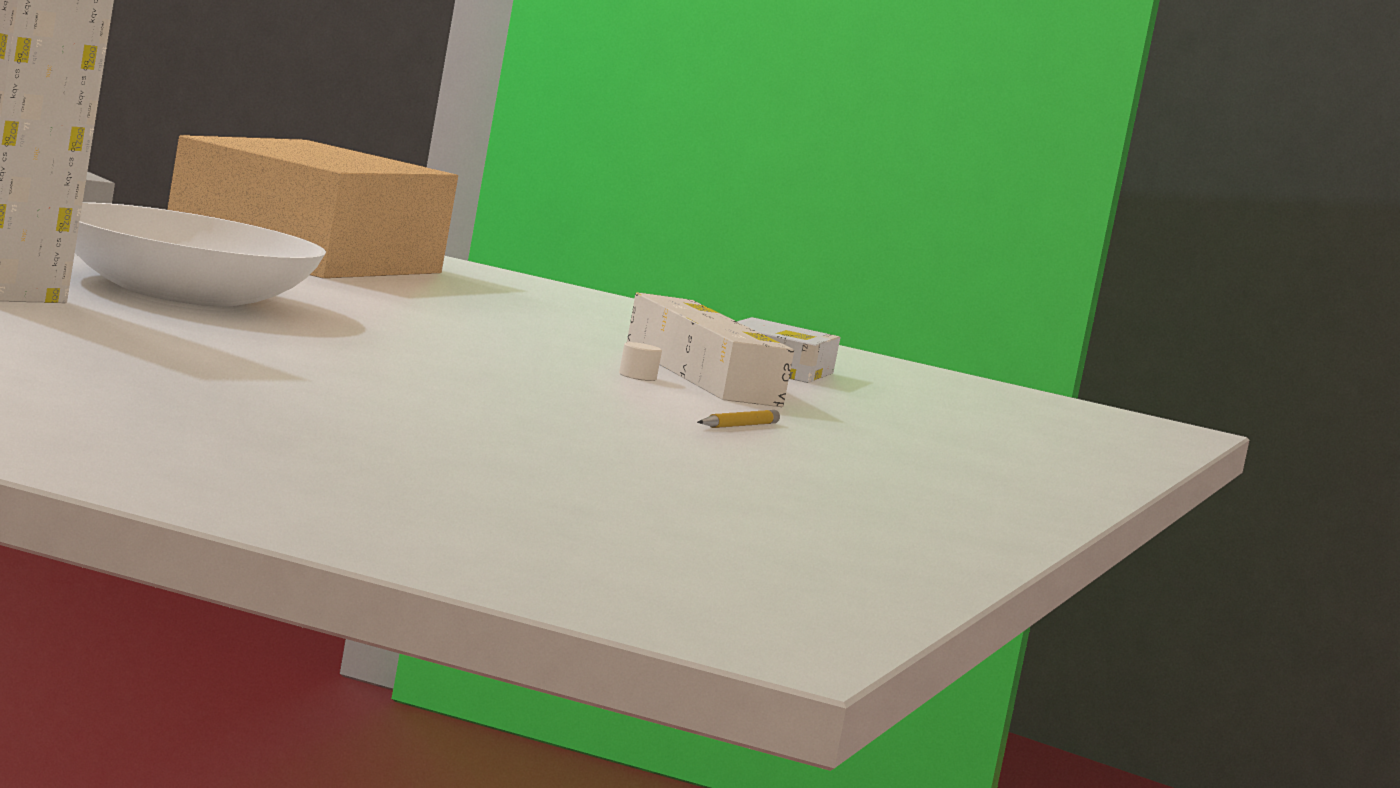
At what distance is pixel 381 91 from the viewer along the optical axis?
16.747ft

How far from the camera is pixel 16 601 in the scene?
4.134 metres

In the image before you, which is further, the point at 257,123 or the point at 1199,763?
the point at 257,123

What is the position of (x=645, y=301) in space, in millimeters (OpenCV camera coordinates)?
(-40, -67, 2142)

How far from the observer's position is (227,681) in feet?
12.893

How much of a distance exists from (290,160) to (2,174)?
1.429 feet

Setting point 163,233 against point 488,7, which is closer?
point 163,233

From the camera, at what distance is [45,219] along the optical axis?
1.855m

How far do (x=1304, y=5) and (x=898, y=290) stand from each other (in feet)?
2.837

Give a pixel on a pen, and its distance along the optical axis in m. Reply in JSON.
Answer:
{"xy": [741, 418], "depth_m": 1.891}

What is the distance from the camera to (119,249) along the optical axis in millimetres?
1931

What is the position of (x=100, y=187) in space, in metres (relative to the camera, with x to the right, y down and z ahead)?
(-0.437, -0.151, 2.156)

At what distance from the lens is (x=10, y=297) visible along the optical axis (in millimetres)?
1849

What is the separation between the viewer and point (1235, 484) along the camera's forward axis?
423.8 cm

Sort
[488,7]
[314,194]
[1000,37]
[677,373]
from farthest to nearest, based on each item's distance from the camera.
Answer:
[488,7] → [1000,37] → [314,194] → [677,373]

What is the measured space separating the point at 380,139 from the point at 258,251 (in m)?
3.051

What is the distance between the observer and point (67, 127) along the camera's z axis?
185.2cm

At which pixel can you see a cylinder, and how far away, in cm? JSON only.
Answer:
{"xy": [640, 361], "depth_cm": 201.3}

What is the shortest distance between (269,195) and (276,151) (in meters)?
0.059
